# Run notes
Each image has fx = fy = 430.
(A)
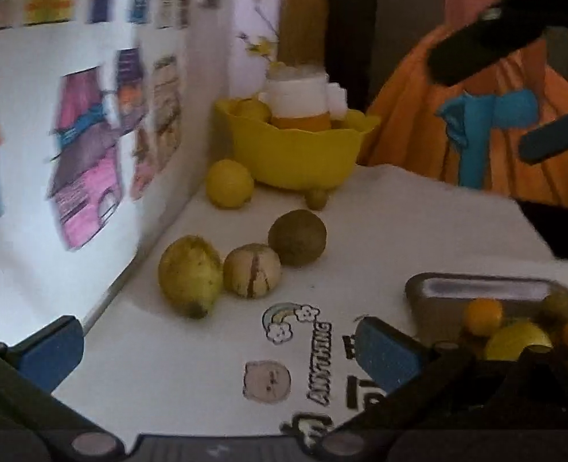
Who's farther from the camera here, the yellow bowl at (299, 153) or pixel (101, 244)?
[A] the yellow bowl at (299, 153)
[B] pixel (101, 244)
A

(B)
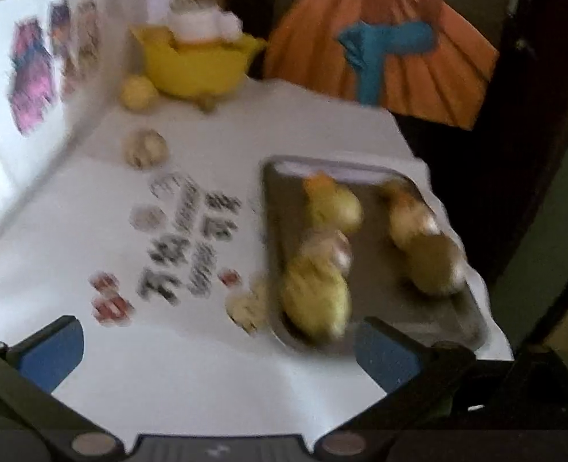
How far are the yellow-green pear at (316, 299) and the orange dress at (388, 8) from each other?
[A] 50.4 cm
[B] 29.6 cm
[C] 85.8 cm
C

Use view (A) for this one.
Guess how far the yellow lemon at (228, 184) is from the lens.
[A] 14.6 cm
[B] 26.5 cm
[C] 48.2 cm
C

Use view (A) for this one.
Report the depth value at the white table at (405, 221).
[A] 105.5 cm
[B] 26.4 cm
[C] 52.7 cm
C

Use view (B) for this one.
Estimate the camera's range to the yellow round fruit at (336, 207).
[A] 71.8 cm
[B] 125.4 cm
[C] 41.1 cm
C

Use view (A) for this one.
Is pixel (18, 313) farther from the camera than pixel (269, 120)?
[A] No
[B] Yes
A

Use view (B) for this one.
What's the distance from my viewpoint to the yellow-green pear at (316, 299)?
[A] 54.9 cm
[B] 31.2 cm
B

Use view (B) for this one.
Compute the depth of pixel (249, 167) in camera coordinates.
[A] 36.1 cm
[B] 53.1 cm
B

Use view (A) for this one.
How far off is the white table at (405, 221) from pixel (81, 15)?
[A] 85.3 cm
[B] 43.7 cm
B

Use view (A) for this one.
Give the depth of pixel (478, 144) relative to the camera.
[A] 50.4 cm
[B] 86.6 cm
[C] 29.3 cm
B

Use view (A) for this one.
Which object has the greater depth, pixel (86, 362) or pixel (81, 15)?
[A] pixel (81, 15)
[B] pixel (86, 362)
B

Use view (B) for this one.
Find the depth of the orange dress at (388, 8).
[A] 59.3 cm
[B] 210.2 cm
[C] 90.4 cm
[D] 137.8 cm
C

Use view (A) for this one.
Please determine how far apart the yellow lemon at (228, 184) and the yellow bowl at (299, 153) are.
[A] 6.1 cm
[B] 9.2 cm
B

